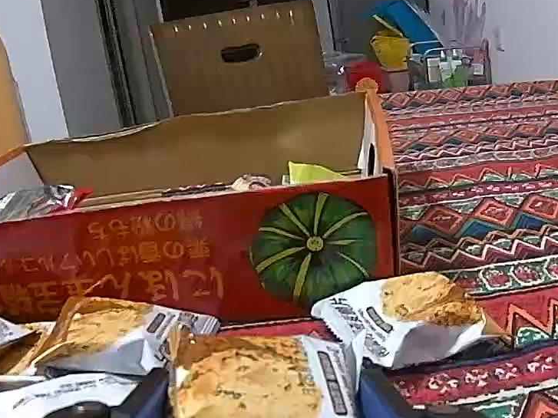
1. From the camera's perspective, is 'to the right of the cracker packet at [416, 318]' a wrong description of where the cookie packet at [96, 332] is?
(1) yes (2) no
1
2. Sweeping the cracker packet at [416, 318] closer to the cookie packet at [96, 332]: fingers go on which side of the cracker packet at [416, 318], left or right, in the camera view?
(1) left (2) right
2
